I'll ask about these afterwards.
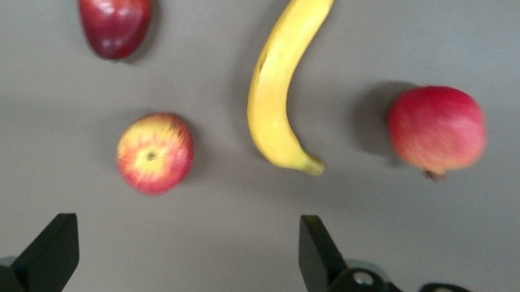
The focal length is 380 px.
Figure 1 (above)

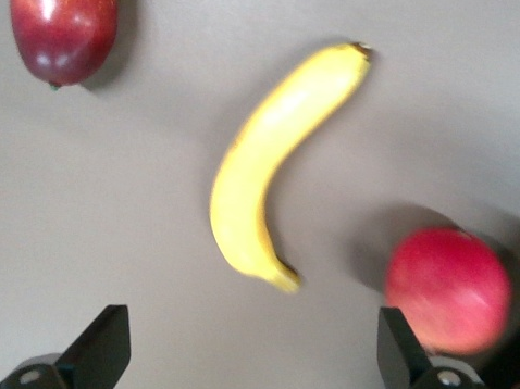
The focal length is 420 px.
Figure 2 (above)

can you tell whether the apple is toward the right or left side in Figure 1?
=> left
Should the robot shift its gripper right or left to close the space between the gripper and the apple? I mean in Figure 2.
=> right
